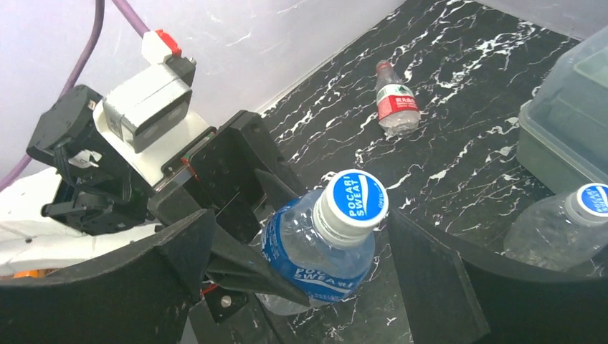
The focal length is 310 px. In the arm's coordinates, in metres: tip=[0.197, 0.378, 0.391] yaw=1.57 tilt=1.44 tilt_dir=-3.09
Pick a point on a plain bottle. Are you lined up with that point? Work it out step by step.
Plain bottle: at (317, 236)
Spot straight below the gripper: (312, 229)
Offset right in the picture ~ 0.003 m
Offset up in the picture ~ -0.004 m
Picture right, in the arm's axes = (cos(yaw), sin(yaw)) = (cos(1.57), sin(1.57)) = (0.001, 1.000)
Picture up, in the arm's axes = (-sin(yaw), cos(yaw)) = (-1.000, 0.001)
Move = offset right * picture right + offset up * picture up = 0.003 * (0.001, 1.000) + (-0.004) * (-1.000, 0.001) = (0.004, 0.003) m
Goal = tip + move = (0.197, 0.378) + (0.004, 0.003) = (0.201, 0.381) m
Length of the move = sqrt(0.004**2 + 0.003**2) = 0.005 m
Lined up (within 0.02 m)? 0.005 < 0.02, so yes
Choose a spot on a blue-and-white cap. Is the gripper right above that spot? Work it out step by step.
Blue-and-white cap: at (351, 207)
Spot straight below the gripper: (312, 229)
Offset right in the picture ~ 0.026 m
Offset up in the picture ~ -0.002 m
Picture right, in the arm's axes = (cos(yaw), sin(yaw)) = (cos(1.57), sin(1.57)) = (0.001, 1.000)
Picture up, in the arm's axes = (-sin(yaw), cos(yaw)) = (-1.000, 0.001)
Move = offset right * picture right + offset up * picture up = 0.026 * (0.001, 1.000) + (-0.002) * (-1.000, 0.001) = (0.002, 0.026) m
Goal = tip + move = (0.197, 0.378) + (0.002, 0.026) = (0.199, 0.404) m
Length of the move = sqrt(0.002**2 + 0.026**2) = 0.026 m
Lined up (within 0.02 m)? 0.026 >= 0.02, so no
